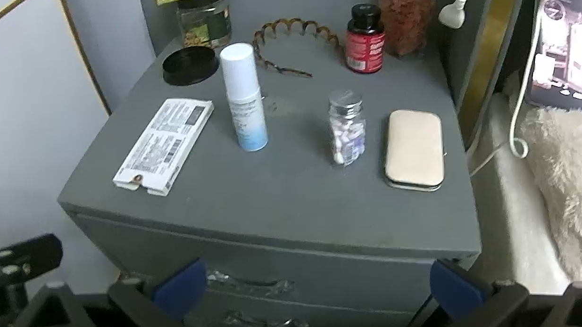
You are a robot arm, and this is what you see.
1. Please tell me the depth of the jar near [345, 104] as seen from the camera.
32.5 centimeters
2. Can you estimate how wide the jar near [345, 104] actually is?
3.7 centimeters
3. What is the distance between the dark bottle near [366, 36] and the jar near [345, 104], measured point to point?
17.8 centimeters
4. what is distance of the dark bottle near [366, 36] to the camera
44.4 centimeters
